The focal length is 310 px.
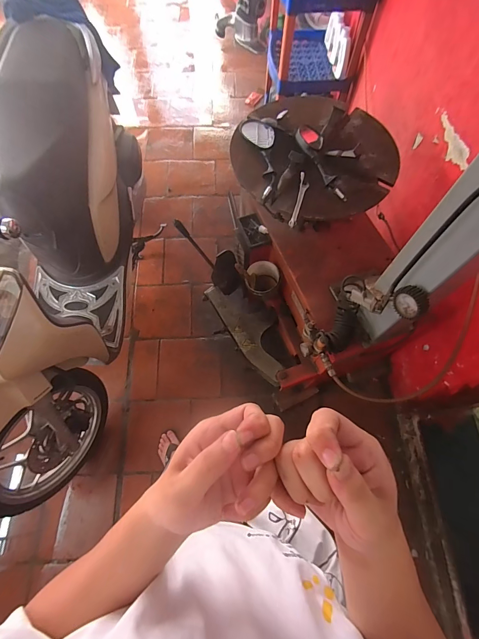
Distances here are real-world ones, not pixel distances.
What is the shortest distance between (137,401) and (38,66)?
1312 millimetres

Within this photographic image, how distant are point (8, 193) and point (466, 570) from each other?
214.3 centimetres

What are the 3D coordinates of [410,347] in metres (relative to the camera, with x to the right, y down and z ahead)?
(0.714, 0.119, 1.316)

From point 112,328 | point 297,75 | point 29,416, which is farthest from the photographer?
point 297,75

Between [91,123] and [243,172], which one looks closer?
[243,172]

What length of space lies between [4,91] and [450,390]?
1.804 m

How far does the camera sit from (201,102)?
87.18 inches

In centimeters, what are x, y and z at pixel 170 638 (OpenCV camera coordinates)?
(-5.0, 23.1, 22.8)

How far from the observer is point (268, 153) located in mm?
993

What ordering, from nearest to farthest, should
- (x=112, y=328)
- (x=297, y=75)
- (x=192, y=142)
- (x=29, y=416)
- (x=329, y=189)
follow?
1. (x=329, y=189)
2. (x=29, y=416)
3. (x=112, y=328)
4. (x=297, y=75)
5. (x=192, y=142)

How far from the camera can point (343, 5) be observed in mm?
1403

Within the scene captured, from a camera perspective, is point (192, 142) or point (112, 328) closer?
point (112, 328)

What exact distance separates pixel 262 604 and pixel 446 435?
4.675ft

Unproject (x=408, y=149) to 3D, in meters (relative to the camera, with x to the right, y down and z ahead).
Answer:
(0.678, -0.680, 1.260)

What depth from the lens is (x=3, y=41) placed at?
107.5cm

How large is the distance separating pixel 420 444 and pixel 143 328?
4.558ft

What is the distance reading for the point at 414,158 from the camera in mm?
1223

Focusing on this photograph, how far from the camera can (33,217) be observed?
102.8 cm

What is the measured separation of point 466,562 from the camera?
126.2 cm

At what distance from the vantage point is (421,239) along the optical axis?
62.4 centimetres

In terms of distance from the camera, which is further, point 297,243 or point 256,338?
point 256,338

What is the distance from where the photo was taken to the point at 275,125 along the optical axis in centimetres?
100.9

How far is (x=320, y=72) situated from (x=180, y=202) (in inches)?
42.16
